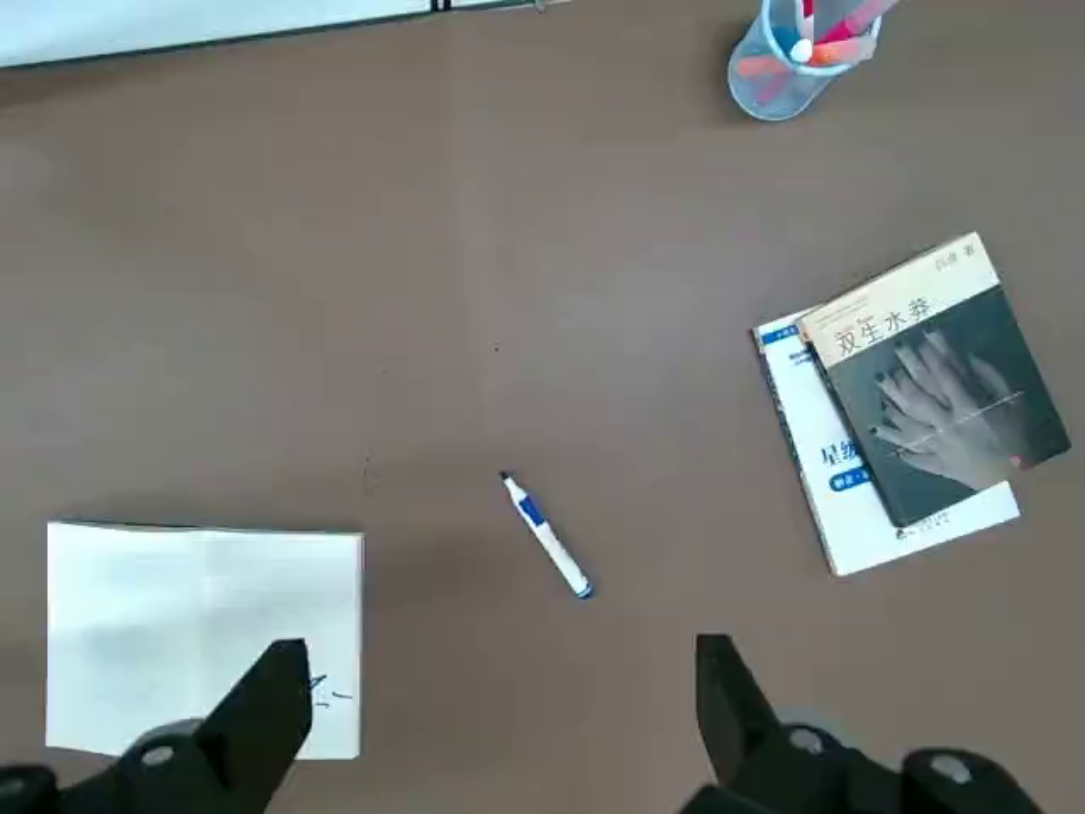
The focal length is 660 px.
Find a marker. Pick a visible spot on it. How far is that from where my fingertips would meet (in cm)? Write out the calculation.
Where the fingertips would meet: at (508, 640), depth ≈ 15.6 cm
Marker: at (521, 499), depth ≈ 59.1 cm
Forward = object depth − fingertip depth = 59.1 − 15.6 = 43.5 cm
Right of the fingertips ≈ -1.2 cm
Down from the fingertips ≈ 2.6 cm
Total distance = √(forward² + right² + down²) = √(43.5² + (-1.2)² + 2.6²) = 43.6 cm
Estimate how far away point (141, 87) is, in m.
0.59
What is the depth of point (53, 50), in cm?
58.7
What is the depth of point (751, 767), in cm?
9.1
